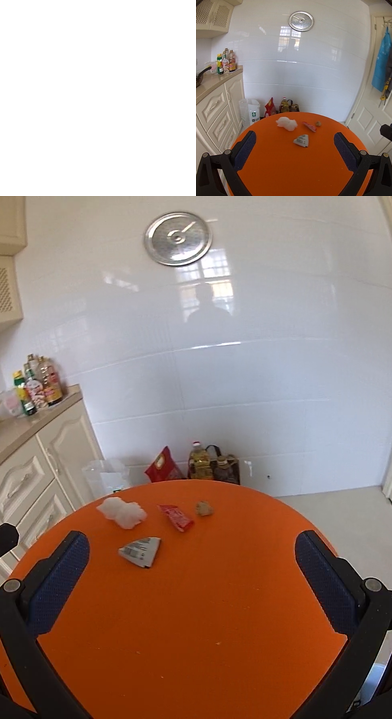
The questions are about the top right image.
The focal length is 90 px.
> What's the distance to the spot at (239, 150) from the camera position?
Looks like 0.067 m.
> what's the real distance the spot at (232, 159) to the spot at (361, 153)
I'd say 0.118 m.
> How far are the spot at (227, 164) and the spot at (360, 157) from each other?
About 0.113 m apart.
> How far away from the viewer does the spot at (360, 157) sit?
The camera is 0.055 m from the spot at (360, 157).
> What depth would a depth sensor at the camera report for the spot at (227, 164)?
The spot at (227, 164) sits about 0.045 m away.
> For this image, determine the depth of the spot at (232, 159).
Approximately 0.054 m.
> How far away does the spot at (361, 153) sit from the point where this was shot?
That's 0.060 m.
